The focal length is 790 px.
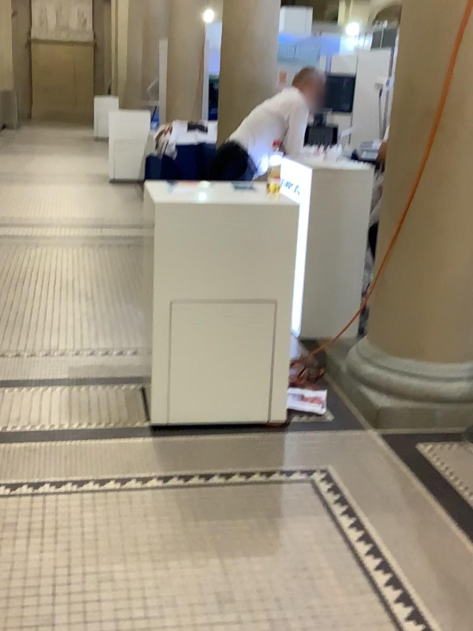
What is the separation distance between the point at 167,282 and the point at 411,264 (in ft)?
3.63

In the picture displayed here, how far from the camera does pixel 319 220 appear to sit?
14.9 feet

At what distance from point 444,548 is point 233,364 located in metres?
1.15

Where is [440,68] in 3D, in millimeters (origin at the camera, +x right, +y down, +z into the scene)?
(834, -1011, 3252)

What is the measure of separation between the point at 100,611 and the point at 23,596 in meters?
0.24

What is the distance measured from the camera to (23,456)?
10.2 ft

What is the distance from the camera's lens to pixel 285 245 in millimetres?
3246

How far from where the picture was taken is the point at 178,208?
3.16 metres

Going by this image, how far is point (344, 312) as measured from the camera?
4.63 m

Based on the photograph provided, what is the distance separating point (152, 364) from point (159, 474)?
19.3 inches

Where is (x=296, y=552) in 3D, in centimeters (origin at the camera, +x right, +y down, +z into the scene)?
(19, 77, 259)

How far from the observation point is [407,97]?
335 cm

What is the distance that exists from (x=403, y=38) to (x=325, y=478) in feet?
6.01

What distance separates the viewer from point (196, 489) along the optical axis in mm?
2949

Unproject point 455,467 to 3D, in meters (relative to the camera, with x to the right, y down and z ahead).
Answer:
(0.87, 0.61, 3.23)

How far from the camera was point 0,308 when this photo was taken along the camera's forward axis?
4.89 m

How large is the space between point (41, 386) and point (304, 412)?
127 centimetres

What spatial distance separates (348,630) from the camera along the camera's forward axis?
2.25 metres
